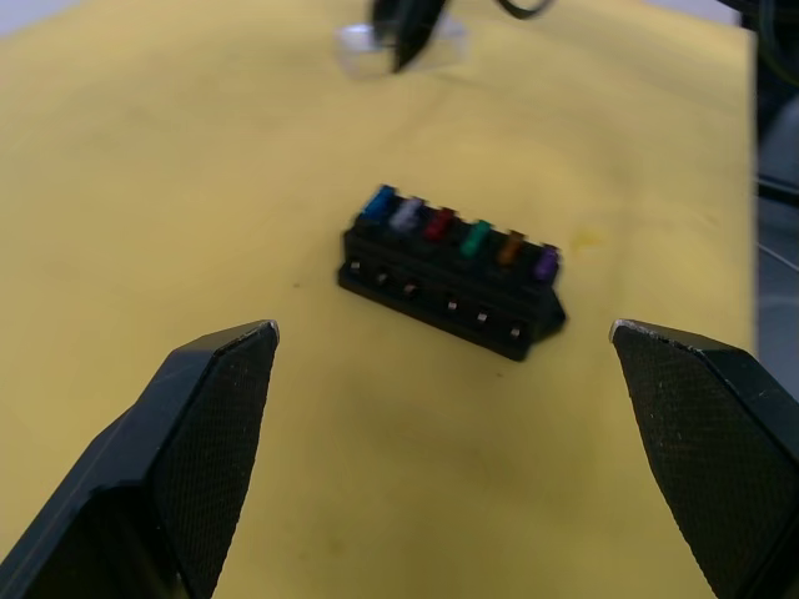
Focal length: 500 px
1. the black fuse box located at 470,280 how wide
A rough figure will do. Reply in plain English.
Width-wise, the black fuse box located at 470,280 comes in at 2 inches.
